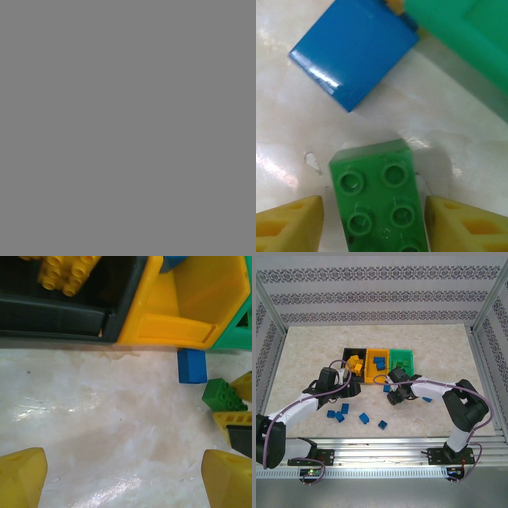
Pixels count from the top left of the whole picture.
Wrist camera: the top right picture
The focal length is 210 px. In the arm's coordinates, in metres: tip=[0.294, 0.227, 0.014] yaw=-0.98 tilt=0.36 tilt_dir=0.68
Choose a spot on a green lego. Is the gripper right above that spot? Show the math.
Green lego: at (376, 202)
Going straight down, the gripper lands at: (374, 206)
Offset right in the image ≈ 0.001 m
Offset up in the image ≈ 0.009 m
Image right, in the arm's axes = (cos(yaw), sin(yaw)) = (cos(-0.98), sin(-0.98)) = (0.557, -0.830)
Image up, in the arm's axes = (-sin(yaw), cos(yaw)) = (0.830, 0.557)
Move = offset right × image right + offset up × image up = 0.001 × (0.557, -0.830) + 0.009 × (0.830, 0.557) = (0.008, 0.004) m
Target = tip + move = (0.294, 0.227) + (0.008, 0.004) = (0.302, 0.231) m
Distance to move = √(0.008² + 0.004²) = 0.009 m
Lined up (within 0.02 m)? 0.009 < 0.02, so yes
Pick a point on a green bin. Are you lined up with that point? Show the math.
Green bin: at (488, 47)
Going straight down, the gripper lands at: (374, 206)
Offset right in the image ≈ 0.032 m
Offset up in the image ≈ 0.060 m
Image right, in the arm's axes = (cos(yaw), sin(yaw)) = (cos(-0.98), sin(-0.98)) = (0.557, -0.830)
Image up, in the arm's axes = (-sin(yaw), cos(yaw)) = (0.830, 0.557)
Move = offset right × image right + offset up × image up = 0.032 × (0.557, -0.830) + 0.060 × (0.830, 0.557) = (0.068, 0.007) m
Target = tip + move = (0.294, 0.227) + (0.068, 0.007) = (0.362, 0.234) m
Distance to move = √(0.068² + 0.007²) = 0.068 m
Lined up (within 0.02 m)? 0.068 ≥ 0.02, so no
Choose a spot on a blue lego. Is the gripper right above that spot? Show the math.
Blue lego: at (355, 52)
Going straight down, the gripper lands at: (374, 206)
Offset right in the image ≈ -0.007 m
Offset up in the image ≈ 0.064 m
Image right, in the arm's axes = (cos(yaw), sin(yaw)) = (cos(-0.98), sin(-0.98)) = (0.557, -0.830)
Image up, in the arm's axes = (-sin(yaw), cos(yaw)) = (0.830, 0.557)
Move = offset right × image right + offset up × image up = -0.007 × (0.557, -0.830) + 0.064 × (0.830, 0.557) = (0.049, 0.041) m
Target = tip + move = (0.294, 0.227) + (0.049, 0.041) = (0.343, 0.268) m
Distance to move = √(0.049² + 0.041²) = 0.064 m
Lined up (within 0.02 m)? 0.064 ≥ 0.02, so no
